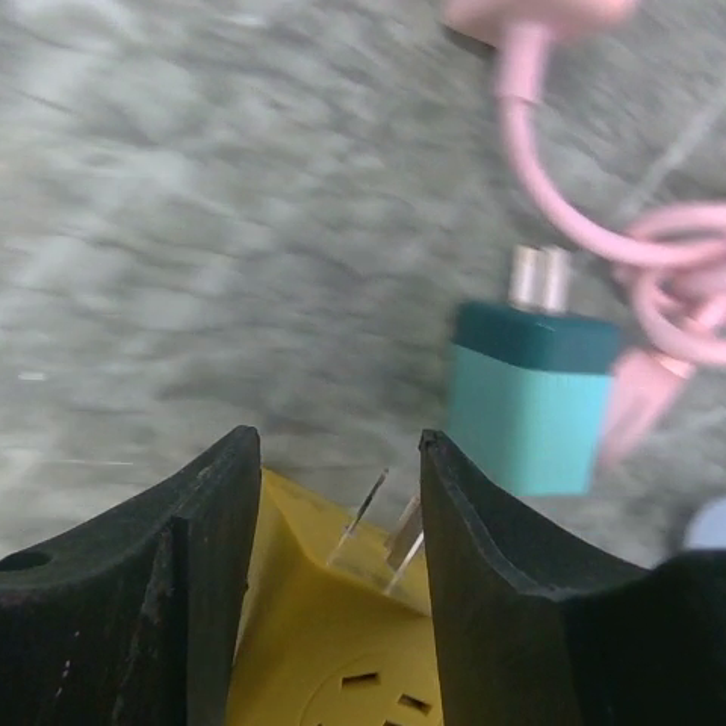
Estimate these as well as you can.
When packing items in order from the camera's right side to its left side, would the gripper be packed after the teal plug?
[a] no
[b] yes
[b] yes
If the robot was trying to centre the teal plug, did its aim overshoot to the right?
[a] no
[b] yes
[a] no
